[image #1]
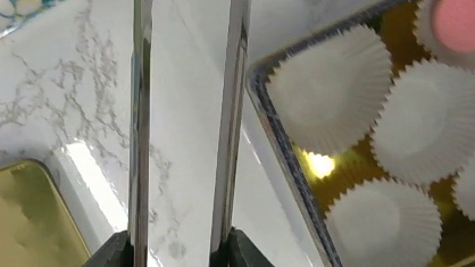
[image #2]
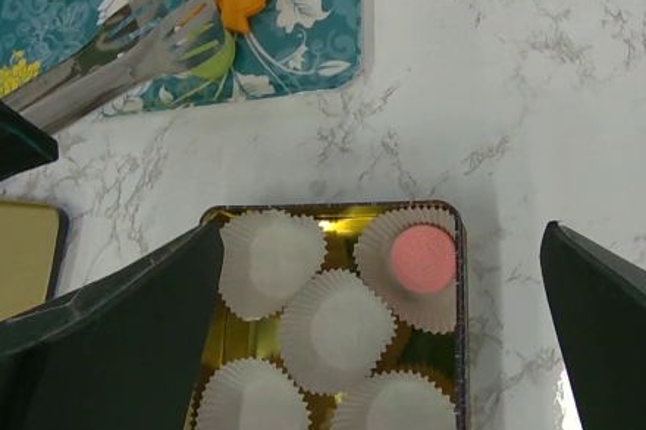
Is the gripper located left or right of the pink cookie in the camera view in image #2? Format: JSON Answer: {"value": "left"}
